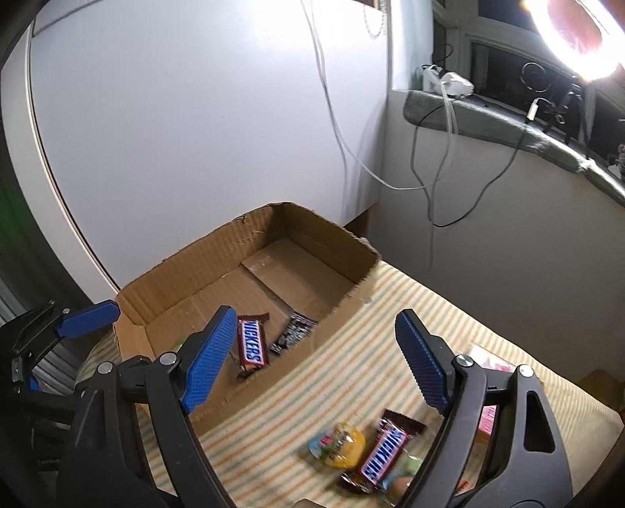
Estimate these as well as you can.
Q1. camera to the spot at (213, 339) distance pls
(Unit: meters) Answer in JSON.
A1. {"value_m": 0.083}

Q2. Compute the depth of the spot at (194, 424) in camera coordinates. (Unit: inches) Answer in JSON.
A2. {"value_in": 4.7}

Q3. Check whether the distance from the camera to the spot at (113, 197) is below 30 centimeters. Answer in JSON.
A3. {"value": true}

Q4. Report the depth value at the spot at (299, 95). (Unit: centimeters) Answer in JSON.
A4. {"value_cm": 31.5}

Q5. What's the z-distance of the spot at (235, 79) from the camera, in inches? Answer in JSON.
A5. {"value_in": 9.2}

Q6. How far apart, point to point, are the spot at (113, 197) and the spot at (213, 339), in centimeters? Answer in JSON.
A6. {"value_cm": 22.9}

